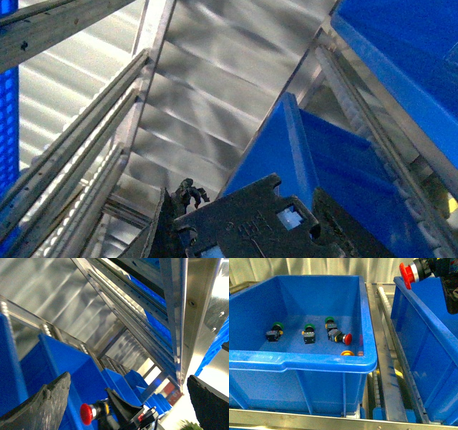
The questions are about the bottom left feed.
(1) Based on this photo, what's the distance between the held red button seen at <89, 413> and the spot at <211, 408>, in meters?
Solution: 0.256 meters
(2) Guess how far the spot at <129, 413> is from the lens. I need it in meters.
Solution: Around 0.295 meters.
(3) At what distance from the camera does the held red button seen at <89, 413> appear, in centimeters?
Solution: 28.9 centimeters.
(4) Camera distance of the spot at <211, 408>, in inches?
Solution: It's roughly 3.1 inches from the lens.
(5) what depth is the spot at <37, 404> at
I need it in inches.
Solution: The camera is 2.6 inches from the spot at <37, 404>.
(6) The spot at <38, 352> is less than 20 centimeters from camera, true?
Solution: no
